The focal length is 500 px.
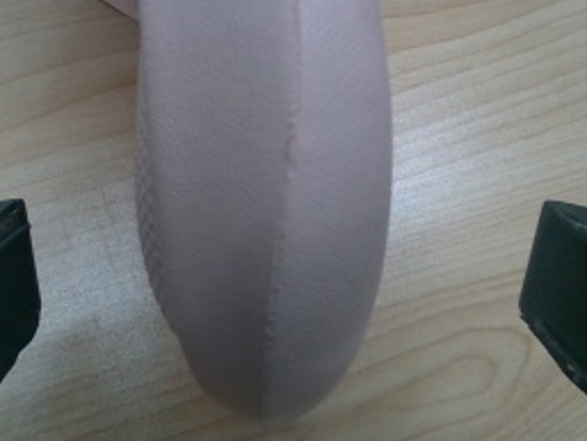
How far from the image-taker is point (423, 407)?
130 millimetres

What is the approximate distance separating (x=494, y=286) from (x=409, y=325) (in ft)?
0.10

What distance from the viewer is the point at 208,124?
0.05 meters

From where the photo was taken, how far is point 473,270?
15.0 cm

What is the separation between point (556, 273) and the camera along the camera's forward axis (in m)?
0.09

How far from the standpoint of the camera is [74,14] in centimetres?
15.4

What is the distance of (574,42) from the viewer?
0.20 meters

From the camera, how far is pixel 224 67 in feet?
0.17

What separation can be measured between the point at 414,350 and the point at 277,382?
7.9cm

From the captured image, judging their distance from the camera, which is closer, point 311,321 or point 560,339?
point 311,321

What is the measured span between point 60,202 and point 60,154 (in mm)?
15

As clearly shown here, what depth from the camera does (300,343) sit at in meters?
0.06

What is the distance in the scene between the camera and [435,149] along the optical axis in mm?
164

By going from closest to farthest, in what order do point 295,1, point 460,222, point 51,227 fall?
point 295,1 → point 51,227 → point 460,222

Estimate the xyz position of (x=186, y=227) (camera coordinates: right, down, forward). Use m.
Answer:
(-0.013, 0.001, 0.057)

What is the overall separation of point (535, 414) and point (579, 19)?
0.512ft

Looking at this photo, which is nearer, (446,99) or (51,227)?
(51,227)

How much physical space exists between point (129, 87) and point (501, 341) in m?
0.13

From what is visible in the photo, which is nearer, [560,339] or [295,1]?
[295,1]

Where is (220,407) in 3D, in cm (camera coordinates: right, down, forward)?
(-1.8, 4.5, 11.9)

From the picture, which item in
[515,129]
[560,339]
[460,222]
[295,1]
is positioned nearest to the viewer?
[295,1]

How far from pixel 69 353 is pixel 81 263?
0.074 ft

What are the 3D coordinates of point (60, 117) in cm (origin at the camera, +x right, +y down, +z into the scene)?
(-6.8, -3.0, 13.8)
